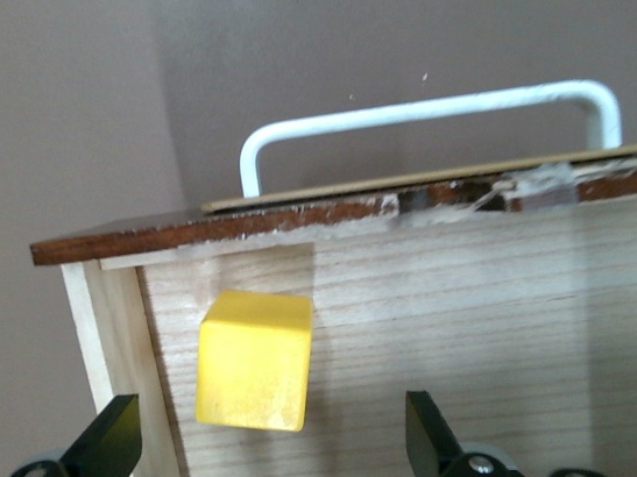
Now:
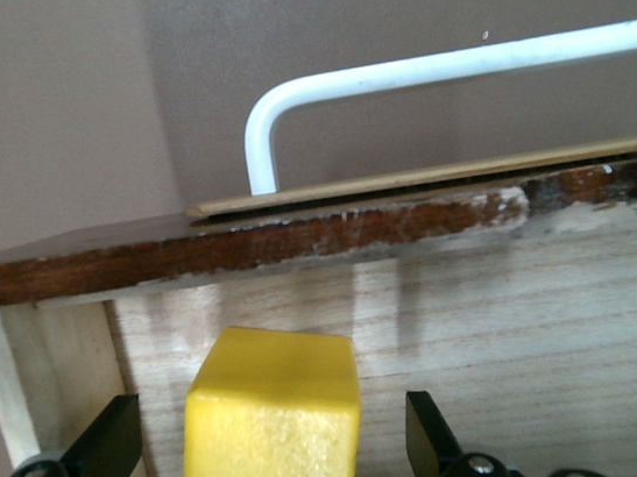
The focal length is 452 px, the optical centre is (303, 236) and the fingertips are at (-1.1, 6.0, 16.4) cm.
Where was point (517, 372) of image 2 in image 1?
[428, 324]
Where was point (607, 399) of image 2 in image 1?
[490, 343]
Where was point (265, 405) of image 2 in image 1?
[251, 330]
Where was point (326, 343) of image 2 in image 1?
[293, 300]
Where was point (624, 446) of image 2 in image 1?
[503, 376]
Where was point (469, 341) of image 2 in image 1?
[394, 301]
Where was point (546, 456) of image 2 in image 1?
[450, 385]
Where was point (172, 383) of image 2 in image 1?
[184, 331]
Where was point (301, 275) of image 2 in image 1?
[276, 253]
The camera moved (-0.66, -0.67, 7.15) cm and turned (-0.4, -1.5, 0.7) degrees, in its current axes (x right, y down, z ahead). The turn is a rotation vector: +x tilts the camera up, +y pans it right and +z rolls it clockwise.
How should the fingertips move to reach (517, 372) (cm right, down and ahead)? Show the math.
Match in image 1: (428, 324)
Lens distortion: small
Corrected for the turn = (428, 324) rotated by (0.4, 1.5, -0.7) degrees = (442, 320)
Shift in x = 442 − 517 = -75 px
Pixels from centre = 442 − 303 = 139 px
Depth = (focal length × move right − pixels from centre × move ahead) ÷ shift = (452 × (-0.66) − 139 × 7.15) ÷ (-75) = (-298.32 − 993.85) ÷ (-75) = -1292.17 ÷ (-75) = 17.2 cm
Right of the camera = (x − centre x) × depth ÷ focal length = (517 − 303) × 17.2 ÷ 452 = 8.1 cm
Down from the camera = (y − centre y) × depth ÷ focal length = (372 − 236) × 17.2 ÷ 452 = 5.2 cm
Offset = (right, down, depth) − fingertips = (8.1, 5.2, 17.2) − (-1.1, 6.0, 16.4) = (9.2, -0.8, 0.8) cm
Between the fingers? no
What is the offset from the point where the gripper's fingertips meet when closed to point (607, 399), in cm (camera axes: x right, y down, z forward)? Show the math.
Match in image 1: (490, 343)
Lens distortion: small
Corrected for the turn = (490, 343) rotated by (0.4, 1.5, -0.7) degrees = (505, 338)
Shift in x = 505 − 607 = -102 px
Pixels from centre = 505 − 303 = 202 px
Depth = (focal length × move right − pixels from centre × move ahead) ÷ shift = (452 × (-0.66) − 202 × 7.15) ÷ (-102) = (-298.32 − 1444.3) ÷ (-102) = -1742.62 ÷ (-102) = 17.1 cm
Right of the camera = (x − centre x) × depth ÷ focal length = (607 − 303) × 17.1 ÷ 452 = 11.5 cm
Down from the camera = (y − centre y) × depth ÷ focal length = (399 − 236) × 17.1 ÷ 452 = 6.2 cm
Offset = (right, down, depth) − fingertips = (11.5, 6.2, 17.1) − (-1.1, 6.0, 16.4) = (12.6, 0.2, 0.7) cm
Between the fingers? no
